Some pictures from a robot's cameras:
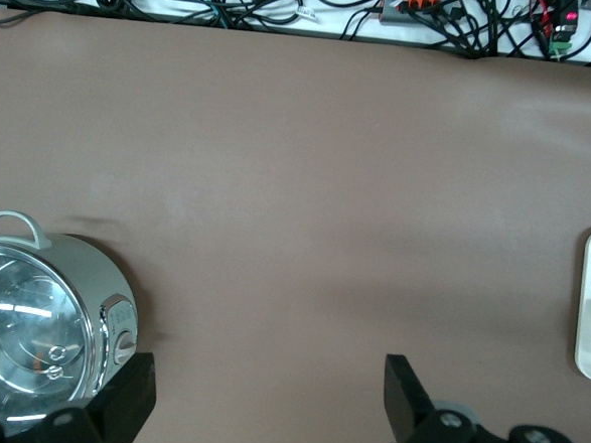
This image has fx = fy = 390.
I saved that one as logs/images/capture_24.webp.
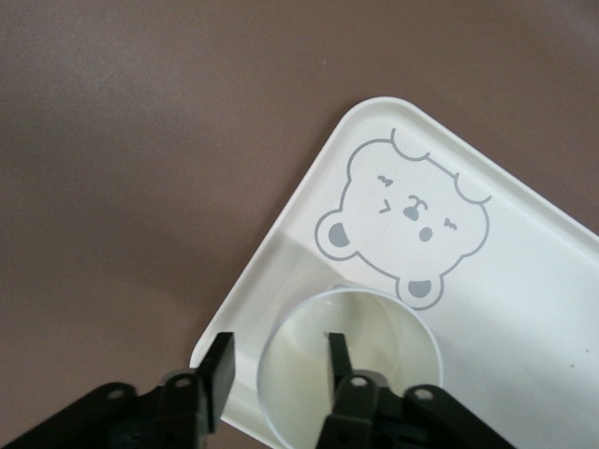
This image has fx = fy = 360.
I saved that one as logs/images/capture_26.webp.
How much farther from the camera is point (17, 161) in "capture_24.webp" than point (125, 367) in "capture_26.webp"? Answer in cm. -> 34.1
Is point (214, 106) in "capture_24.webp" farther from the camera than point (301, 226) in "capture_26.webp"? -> yes
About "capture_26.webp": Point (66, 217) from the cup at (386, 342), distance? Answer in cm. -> 20.3
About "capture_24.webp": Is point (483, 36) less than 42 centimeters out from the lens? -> no
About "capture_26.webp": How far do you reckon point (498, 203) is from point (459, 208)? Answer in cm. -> 2.7
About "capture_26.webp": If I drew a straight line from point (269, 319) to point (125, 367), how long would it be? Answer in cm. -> 9.3
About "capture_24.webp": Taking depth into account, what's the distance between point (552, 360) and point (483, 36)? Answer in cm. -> 47.6
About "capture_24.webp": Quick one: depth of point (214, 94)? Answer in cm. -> 55.9
